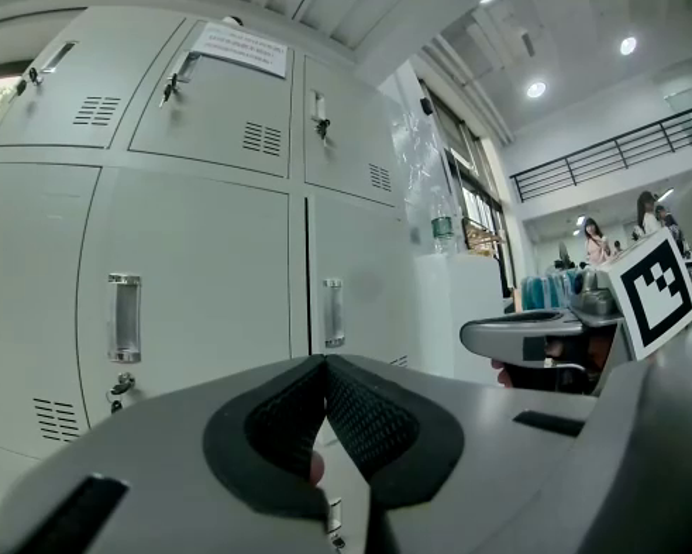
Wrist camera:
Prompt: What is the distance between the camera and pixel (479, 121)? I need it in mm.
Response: about 3897 millimetres

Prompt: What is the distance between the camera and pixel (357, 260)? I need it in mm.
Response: about 398 millimetres

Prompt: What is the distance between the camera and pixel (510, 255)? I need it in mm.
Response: about 4195 millimetres

